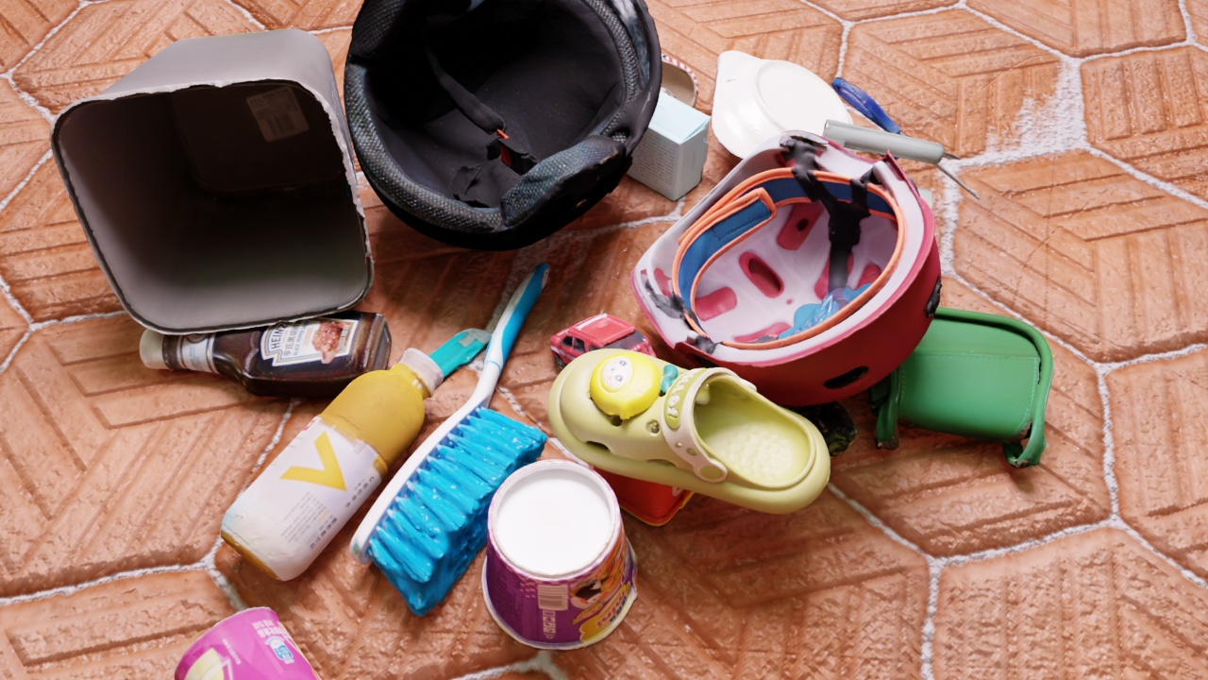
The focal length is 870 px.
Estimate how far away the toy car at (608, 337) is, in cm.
68.2
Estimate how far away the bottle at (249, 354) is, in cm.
71.2
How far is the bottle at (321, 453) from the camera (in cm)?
63.4
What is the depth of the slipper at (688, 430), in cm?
56.1
